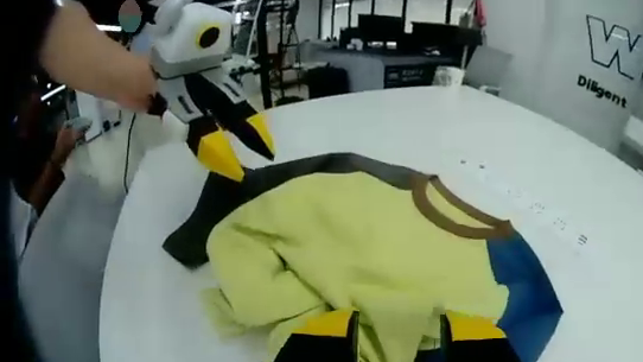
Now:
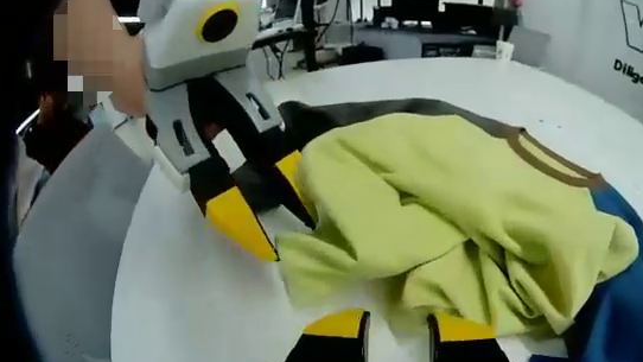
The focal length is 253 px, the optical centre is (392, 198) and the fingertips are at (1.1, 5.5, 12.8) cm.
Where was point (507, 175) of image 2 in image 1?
[395, 232]
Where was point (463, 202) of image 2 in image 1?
[326, 270]
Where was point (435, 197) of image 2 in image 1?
[303, 268]
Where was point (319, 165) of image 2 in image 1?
[215, 250]
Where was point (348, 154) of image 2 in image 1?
[240, 235]
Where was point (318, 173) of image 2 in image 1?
[214, 257]
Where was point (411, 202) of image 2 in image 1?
[288, 270]
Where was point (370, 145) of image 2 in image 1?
[263, 224]
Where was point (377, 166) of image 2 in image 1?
[269, 237]
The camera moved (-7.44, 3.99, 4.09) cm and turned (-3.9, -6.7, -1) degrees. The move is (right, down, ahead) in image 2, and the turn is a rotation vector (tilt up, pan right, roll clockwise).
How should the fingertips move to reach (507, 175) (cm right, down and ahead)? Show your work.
Match in image 1: (395, 232)
Lens distortion: too large to triangulate
Estimated depth ≈ 21.9 cm
Right of the camera ≈ 10.8 cm
Down from the camera ≈ -2.2 cm
From the fingertips = (right, down, depth) − fingertips = (10.8, -2.2, 21.9) − (1.1, 5.5, 12.8) = (9.7, -7.7, 9.1) cm
Between the fingers? no
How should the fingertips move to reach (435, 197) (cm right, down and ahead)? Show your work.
Match in image 1: (303, 268)
Lens distortion: too large to triangulate
Estimated depth ≈ 14.6 cm
Right of the camera = (x − centre x) × depth ÷ focal length = (435 − 392) × 14.6 ÷ 253 = 2.5 cm
Down from the camera = (y − centre y) × depth ÷ focal length = (197 − 198) × 14.6 ÷ 253 = -0.1 cm
From the fingertips = (right, down, depth) − fingertips = (2.5, -0.1, 14.6) − (1.1, 5.5, 12.8) = (1.4, -5.6, 1.8) cm
Between the fingers? no
